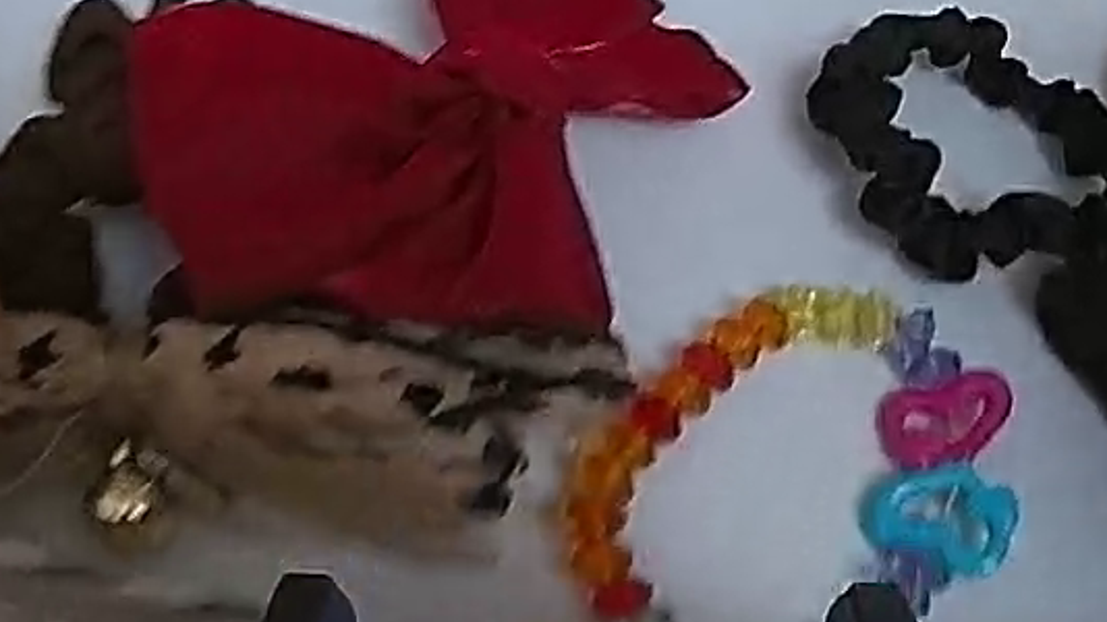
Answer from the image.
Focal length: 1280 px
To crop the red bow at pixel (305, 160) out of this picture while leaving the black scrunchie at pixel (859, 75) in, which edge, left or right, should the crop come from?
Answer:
Left
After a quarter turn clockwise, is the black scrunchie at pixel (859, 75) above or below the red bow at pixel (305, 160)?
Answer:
Below
